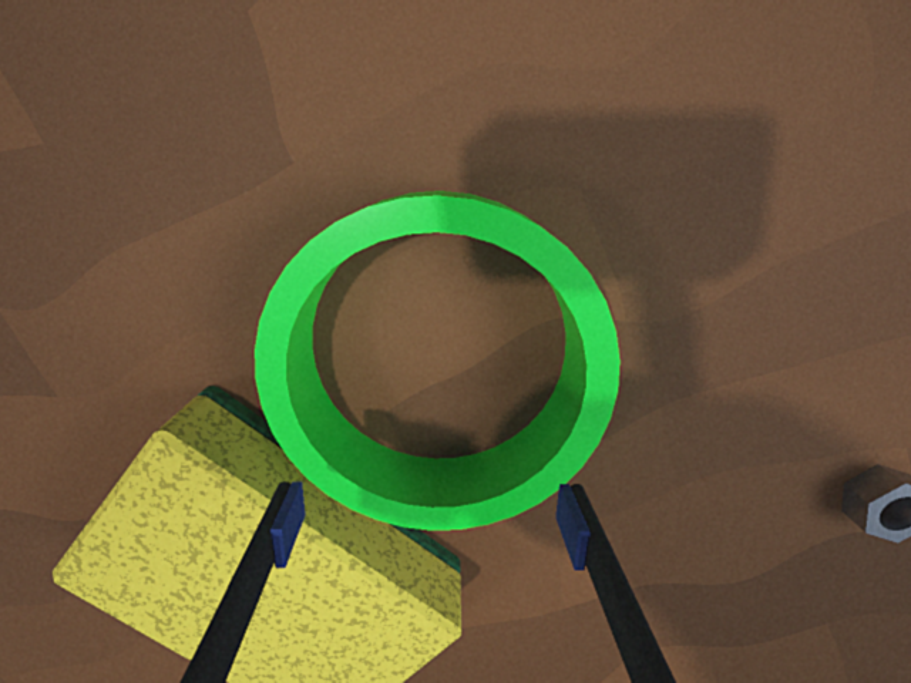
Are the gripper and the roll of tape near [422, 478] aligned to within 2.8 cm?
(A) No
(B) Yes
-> (B)
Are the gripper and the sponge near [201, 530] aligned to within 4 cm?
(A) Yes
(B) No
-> (B)
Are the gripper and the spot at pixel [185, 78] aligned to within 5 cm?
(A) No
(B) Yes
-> (A)
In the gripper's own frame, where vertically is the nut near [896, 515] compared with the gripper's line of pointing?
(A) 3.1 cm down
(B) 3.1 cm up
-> (A)
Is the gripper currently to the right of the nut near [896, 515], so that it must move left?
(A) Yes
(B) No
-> (B)
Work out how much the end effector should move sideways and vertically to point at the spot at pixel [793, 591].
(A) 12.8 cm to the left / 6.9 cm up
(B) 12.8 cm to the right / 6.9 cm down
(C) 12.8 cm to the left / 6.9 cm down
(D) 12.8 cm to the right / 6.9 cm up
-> (B)
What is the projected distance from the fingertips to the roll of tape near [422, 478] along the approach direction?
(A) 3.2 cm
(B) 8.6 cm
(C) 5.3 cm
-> (A)
